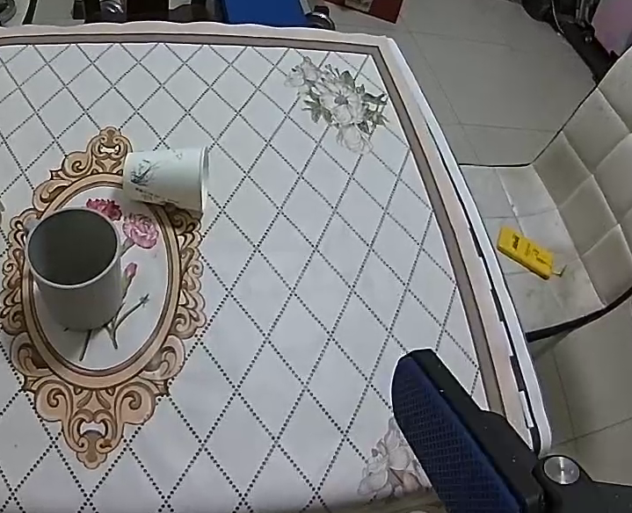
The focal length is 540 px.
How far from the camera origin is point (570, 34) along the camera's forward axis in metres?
2.605

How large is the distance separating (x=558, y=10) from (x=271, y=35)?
101.48 inches

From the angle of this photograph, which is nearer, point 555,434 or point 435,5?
point 555,434

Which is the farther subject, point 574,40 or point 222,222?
point 574,40

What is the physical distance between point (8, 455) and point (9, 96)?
18.57 inches

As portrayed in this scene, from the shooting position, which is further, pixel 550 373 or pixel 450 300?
pixel 550 373

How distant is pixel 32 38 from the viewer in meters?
0.681

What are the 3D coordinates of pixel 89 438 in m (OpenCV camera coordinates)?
(-0.190, 0.166, 0.430)

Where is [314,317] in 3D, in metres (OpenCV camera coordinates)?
(-0.001, 0.062, 0.556)

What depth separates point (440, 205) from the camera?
0.685 meters

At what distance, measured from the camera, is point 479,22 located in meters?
2.490

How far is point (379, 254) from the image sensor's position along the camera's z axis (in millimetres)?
620

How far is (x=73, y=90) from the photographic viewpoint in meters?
0.642

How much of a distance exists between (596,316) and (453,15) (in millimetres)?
1888

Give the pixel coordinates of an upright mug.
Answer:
(76, 267)

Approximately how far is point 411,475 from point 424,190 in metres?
0.357

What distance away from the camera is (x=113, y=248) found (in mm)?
447

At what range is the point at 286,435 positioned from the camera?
484 mm
